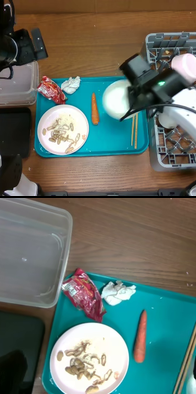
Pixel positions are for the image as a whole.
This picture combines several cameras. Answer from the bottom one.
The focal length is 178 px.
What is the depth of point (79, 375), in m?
0.419
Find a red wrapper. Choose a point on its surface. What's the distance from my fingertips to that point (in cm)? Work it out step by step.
Where the fingertips would meet: pixel (108, 359), depth ≈ 9.5 cm
Red wrapper: pixel (84, 293), depth ≈ 41.0 cm
Ahead = object depth - fingertip depth = 41.0 - 9.5 = 31.5 cm
Right of the fingertips ≈ -5.9 cm
Down from the fingertips ≈ -4.0 cm
Total distance = sqrt(ahead^2 + right^2 + down^2) = sqrt(31.5^2 + (-5.9)^2 + (-4.0)^2) = 32.3 cm
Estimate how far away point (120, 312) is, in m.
0.449
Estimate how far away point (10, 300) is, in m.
0.378
